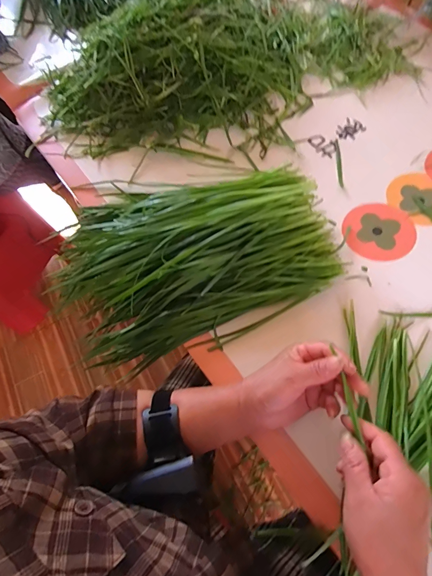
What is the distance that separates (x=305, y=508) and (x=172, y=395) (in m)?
0.18

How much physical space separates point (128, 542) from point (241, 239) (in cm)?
31.2

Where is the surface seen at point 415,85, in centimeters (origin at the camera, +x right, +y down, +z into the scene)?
(34.9, -35.5, 60.5)

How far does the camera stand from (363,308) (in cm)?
42.3

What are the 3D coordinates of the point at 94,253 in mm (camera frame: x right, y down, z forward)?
(-161, -46, 458)

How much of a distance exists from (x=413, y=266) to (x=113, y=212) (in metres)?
0.41

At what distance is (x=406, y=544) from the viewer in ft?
0.81

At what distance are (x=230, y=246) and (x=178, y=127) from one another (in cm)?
26.7

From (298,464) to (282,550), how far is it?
21.8 cm

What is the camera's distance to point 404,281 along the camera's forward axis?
1.455ft

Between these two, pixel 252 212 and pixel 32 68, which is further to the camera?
pixel 32 68

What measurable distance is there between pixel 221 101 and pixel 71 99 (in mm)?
253

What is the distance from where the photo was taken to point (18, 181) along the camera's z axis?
0.86m

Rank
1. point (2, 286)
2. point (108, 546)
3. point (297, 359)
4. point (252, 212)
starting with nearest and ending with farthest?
point (108, 546) → point (297, 359) → point (252, 212) → point (2, 286)

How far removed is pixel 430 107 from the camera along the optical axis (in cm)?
57.9

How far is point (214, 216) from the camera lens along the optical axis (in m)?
0.42

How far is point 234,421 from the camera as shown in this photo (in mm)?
345

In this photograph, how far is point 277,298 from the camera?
0.43 meters

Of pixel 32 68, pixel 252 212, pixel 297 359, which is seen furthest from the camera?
pixel 32 68

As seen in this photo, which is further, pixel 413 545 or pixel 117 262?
pixel 117 262

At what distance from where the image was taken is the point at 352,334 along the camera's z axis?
410 mm

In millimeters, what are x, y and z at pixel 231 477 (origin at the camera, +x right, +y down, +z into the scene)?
(43, 536, 974)

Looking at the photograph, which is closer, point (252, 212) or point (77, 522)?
point (77, 522)
